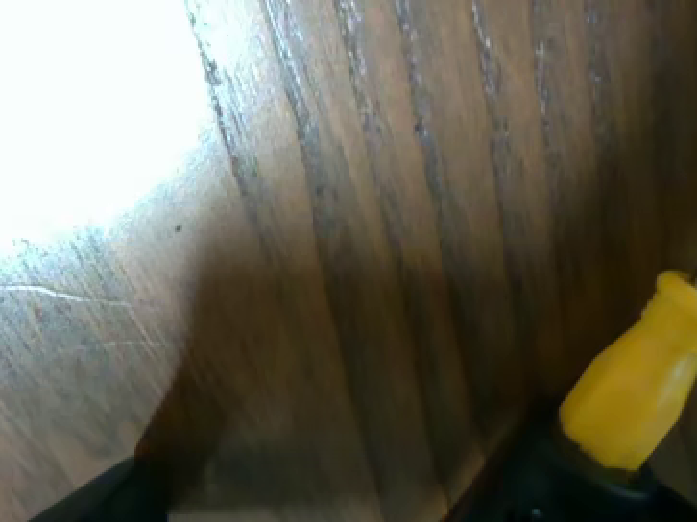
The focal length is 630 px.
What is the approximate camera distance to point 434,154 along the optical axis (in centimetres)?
7.3

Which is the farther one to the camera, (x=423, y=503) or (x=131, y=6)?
(x=423, y=503)

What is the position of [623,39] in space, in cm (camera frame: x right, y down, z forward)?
(3.0, -2.4, 6.6)

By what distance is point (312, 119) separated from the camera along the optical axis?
0.072m

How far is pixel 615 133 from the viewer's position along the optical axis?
70 mm

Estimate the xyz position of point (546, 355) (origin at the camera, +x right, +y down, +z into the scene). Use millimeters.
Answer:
(27, 13, 83)

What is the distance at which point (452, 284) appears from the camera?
8.0 cm

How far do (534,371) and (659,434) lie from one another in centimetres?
1.7

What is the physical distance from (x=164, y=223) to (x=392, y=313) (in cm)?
3.1

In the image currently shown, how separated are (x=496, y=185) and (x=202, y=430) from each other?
5.5 centimetres

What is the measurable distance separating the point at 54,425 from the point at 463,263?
0.212 ft

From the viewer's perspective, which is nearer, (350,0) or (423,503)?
(350,0)

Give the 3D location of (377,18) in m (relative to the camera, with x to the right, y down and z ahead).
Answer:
(0.003, -0.026, 0.067)

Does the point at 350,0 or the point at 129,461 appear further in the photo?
the point at 129,461

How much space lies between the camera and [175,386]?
0.089m

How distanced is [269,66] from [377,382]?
4.4 cm

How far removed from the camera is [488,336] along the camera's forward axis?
83mm

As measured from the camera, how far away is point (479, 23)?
0.219 ft

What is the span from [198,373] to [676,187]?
0.219 feet

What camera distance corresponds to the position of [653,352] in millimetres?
74

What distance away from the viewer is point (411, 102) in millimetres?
71
